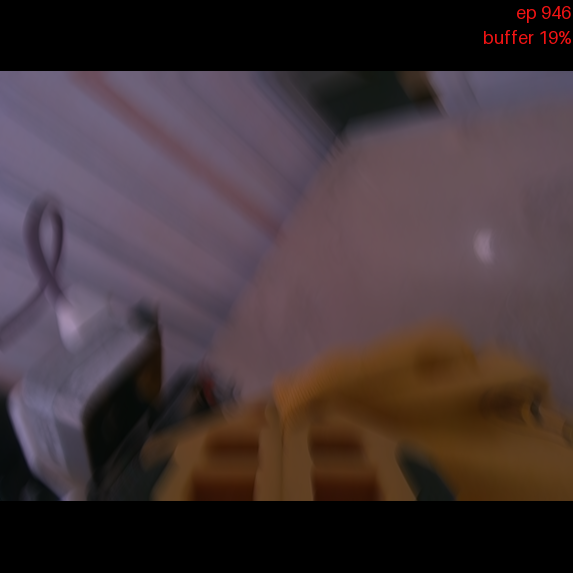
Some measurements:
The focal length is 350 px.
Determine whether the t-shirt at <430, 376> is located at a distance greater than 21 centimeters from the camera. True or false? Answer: false
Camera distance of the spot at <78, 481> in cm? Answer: about 14.9 centimeters
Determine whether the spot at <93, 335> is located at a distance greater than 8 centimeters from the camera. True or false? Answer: true
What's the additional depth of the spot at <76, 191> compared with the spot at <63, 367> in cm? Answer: about 49.8 centimeters
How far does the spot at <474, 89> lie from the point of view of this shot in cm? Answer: about 60.2 centimeters
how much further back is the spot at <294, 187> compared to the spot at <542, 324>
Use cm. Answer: about 50.5 centimeters
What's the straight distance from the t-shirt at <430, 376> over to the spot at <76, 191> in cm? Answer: about 67.3 centimeters
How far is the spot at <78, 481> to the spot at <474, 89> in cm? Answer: about 74.5 centimeters
